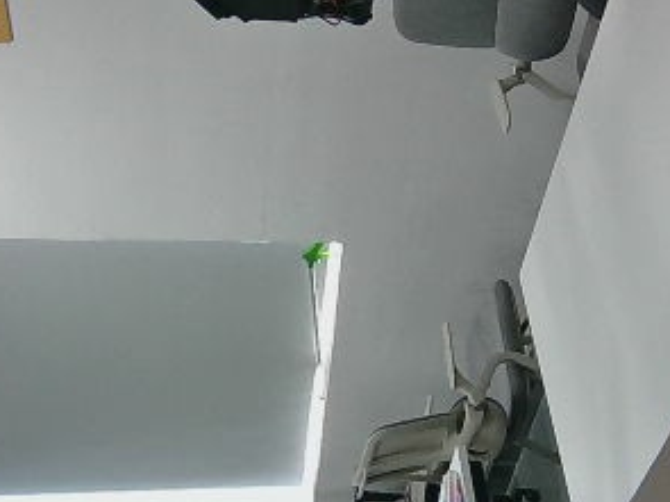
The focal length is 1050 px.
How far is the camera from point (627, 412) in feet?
4.373

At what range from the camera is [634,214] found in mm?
1321

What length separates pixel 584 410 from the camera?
1489 millimetres

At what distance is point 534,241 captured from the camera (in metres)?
1.762

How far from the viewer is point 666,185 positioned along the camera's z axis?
4.029ft
